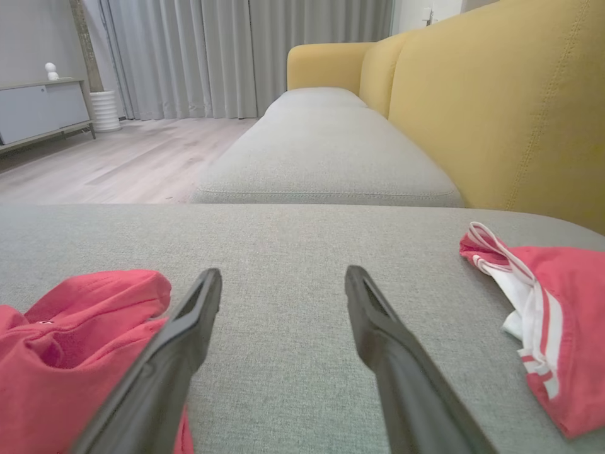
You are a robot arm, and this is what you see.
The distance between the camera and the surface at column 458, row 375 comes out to nineteen centimetres.
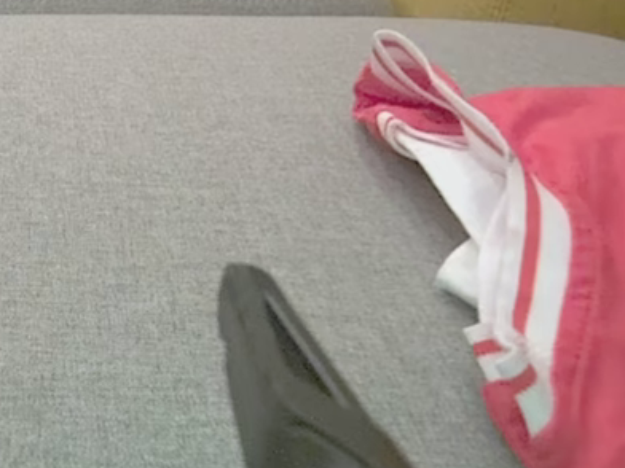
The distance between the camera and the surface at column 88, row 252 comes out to twenty-three centimetres.
